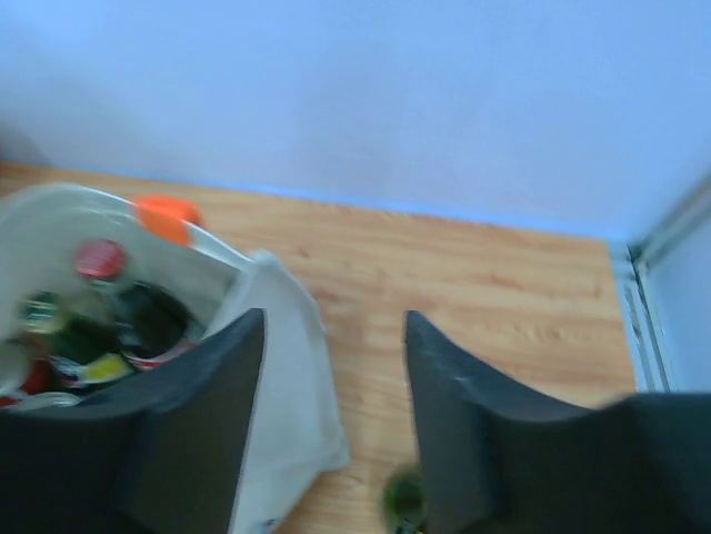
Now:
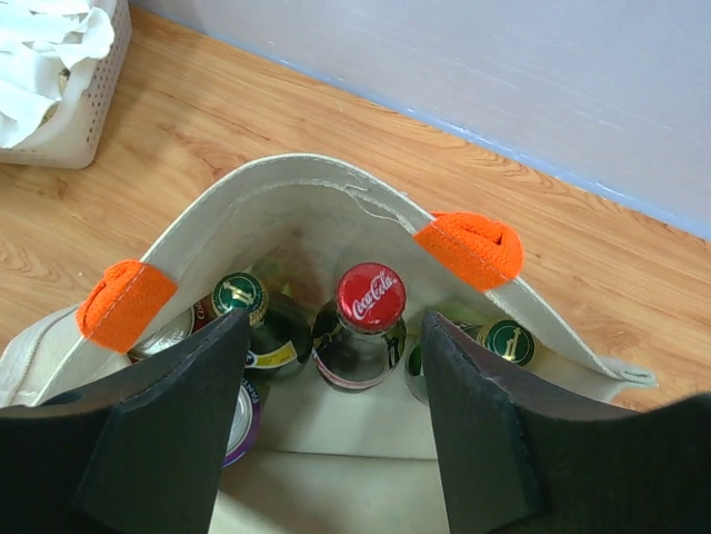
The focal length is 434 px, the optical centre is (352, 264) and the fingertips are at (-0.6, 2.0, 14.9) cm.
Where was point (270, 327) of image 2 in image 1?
[85, 338]
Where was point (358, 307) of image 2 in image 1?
[83, 264]
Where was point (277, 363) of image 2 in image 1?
[109, 375]
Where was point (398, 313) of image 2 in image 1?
[120, 265]
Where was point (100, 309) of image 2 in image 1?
out of view
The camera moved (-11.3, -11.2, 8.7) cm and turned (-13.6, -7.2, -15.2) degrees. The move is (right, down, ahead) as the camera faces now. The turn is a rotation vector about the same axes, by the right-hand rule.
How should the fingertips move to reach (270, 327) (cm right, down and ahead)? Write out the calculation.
Match in image 1: (85, 338)
Lens distortion: small
Corrected for the turn = (85, 338) rotated by (13.6, 7.2, 15.2) degrees = (157, 173)
Shift in y = 173 - 327 = -154 px
Pixels from centre = 173 - 264 = -91 px
Depth = (focal length * move down - pixels from centre * move ahead) / shift = (434 * (-11.2) - (-91) * 8.7) / (-154) = (-4860.8 - (-791.7)) / (-154) = -4069.1 / (-154) = 26.4 cm
Right of the camera = (x - centre x) * depth / focal length = (270 - 352) * 26.4 / 434 = -5.0 cm
Down from the camera = (y - centre y) * depth / focal length = (327 - 264) * 26.4 / 434 = 3.8 cm
From the fingertips = (right, down, depth) - fingertips = (-5.0, 3.8, 26.4) - (-0.6, 2.0, 14.9) = (-4.4, 1.8, 11.5) cm
Between the fingers? no
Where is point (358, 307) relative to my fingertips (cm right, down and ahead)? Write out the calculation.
Match in image 1: (83, 264)
Lens distortion: small
Corrected for the turn = (83, 264) rotated by (13.6, 7.2, 15.2) degrees = (165, 100)
Shift in y = 100 - 307 = -207 px
Pixels from centre = 100 - 264 = -164 px
Depth = (focal length * move down - pixels from centre * move ahead) / shift = (434 * (-11.2) - (-164) * 8.7) / (-207) = (-4860.8 - (-1426.8)) / (-207) = -3434 / (-207) = 16.6 cm
Right of the camera = (x - centre x) * depth / focal length = (358 - 352) * 16.6 / 434 = 0.2 cm
Down from the camera = (y - centre y) * depth / focal length = (307 - 264) * 16.6 / 434 = 1.6 cm
From the fingertips = (right, down, depth) - fingertips = (0.2, 1.6, 16.6) - (-0.6, 2.0, 14.9) = (0.8, -0.4, 1.7) cm
Between the fingers? maybe
